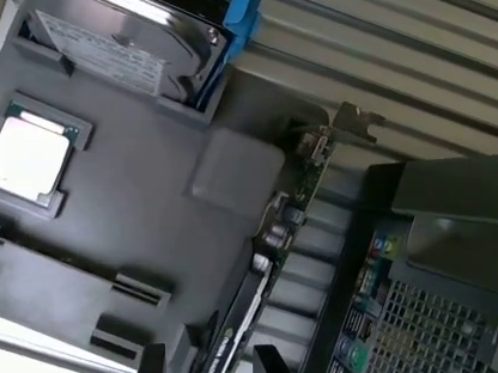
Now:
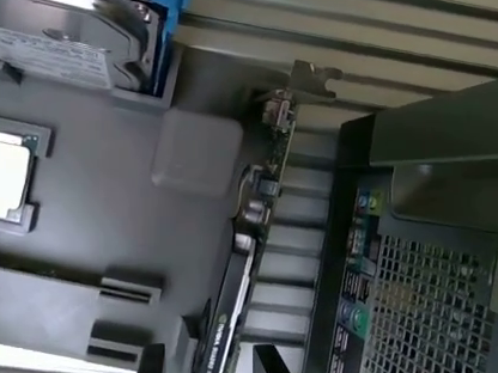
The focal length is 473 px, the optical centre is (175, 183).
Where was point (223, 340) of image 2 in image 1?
[225, 352]
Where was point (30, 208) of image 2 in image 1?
[60, 195]
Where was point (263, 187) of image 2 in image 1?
[289, 214]
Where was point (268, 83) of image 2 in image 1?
[307, 116]
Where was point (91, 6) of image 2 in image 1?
[165, 21]
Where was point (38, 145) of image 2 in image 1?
[78, 137]
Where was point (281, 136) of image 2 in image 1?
[313, 169]
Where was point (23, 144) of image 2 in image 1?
[64, 133]
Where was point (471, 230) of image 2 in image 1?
[482, 289]
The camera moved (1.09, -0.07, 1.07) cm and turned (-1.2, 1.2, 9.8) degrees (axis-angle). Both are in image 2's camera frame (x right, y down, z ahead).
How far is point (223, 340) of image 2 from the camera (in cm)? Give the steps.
Match in image 1: (225, 352)
Lens distortion: small
With the camera's turn undone = (225, 352) rotated by (1.2, -1.2, -9.8) degrees = (242, 331)
Shift in x = 242 - 223 = 19 px
Pixels from centre = 242 - 175 = 67 px
Depth = (focal length · move right - pixels from centre · move ahead) / shift = (473 · 1.09 - 67 · 1.07) / 19 = (515.57 - 71.69) / 19 = 443.88 / 19 = 23.4 cm
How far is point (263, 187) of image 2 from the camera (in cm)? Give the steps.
Match in image 1: (289, 214)
Lens distortion: small
With the camera's turn undone = (289, 214) rotated by (1.2, -1.2, -9.8) degrees = (281, 185)
Shift in x = 281 - 263 = 18 px
Pixels from centre = 281 - 175 = 106 px
Depth = (focal length · move right - pixels from centre · move ahead) / shift = (473 · 1.09 - 106 · 1.07) / 18 = (515.57 - 113.42) / 18 = 402.15 / 18 = 22.3 cm
